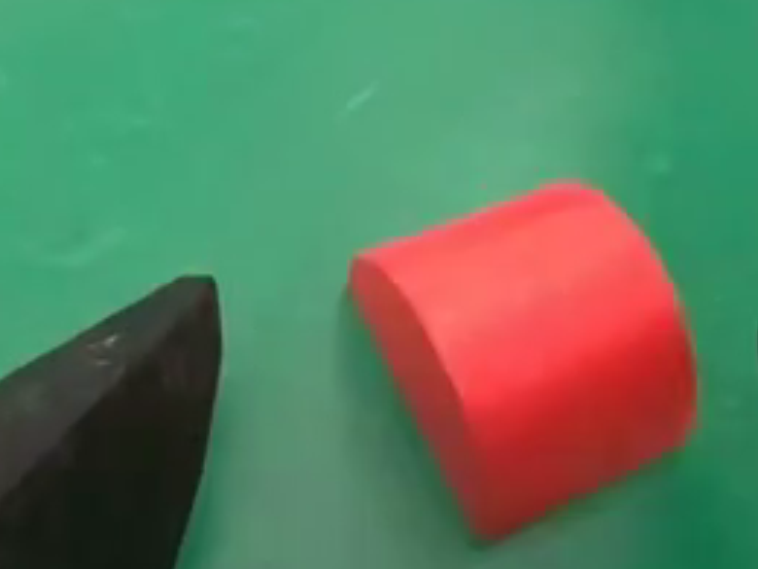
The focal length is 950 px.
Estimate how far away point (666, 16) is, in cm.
16.6
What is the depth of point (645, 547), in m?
0.110
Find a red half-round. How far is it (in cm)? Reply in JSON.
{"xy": [529, 348], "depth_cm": 10.3}
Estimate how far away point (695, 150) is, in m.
0.148
